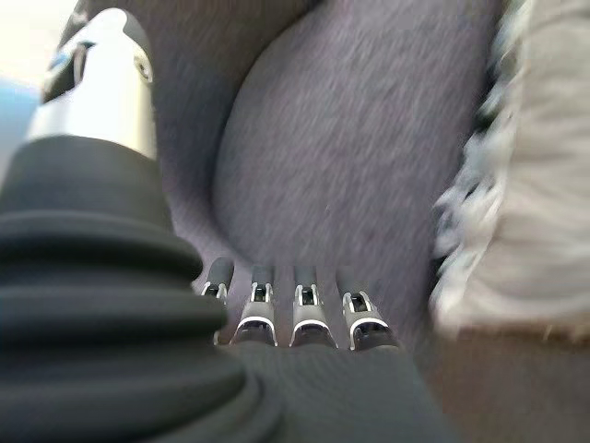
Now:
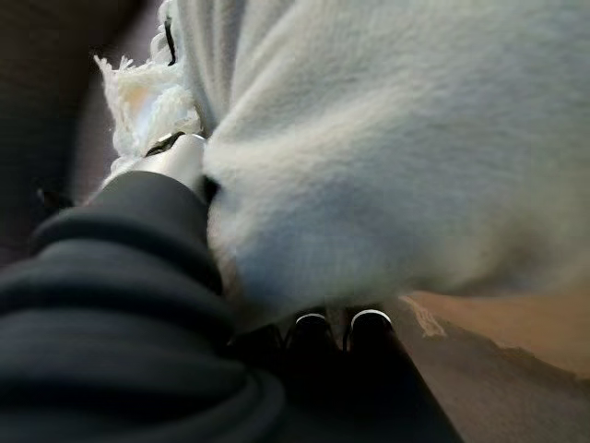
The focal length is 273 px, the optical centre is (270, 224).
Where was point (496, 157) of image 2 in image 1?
out of view
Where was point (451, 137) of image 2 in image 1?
out of view
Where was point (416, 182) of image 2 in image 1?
out of view
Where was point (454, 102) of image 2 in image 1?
out of view
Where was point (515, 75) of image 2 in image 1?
out of view
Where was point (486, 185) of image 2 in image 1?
out of view
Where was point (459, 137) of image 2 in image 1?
out of view
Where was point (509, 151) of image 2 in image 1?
out of view
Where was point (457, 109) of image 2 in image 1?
out of view
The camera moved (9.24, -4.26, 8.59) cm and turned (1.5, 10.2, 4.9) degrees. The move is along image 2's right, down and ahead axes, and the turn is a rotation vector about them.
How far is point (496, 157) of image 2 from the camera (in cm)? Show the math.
Match in image 1: out of view, so can't triangulate
Depth by eye ≈ 5.4 cm
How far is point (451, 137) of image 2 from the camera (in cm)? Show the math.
Match in image 1: out of view, so can't triangulate
Depth by eye ≈ 5.5 cm
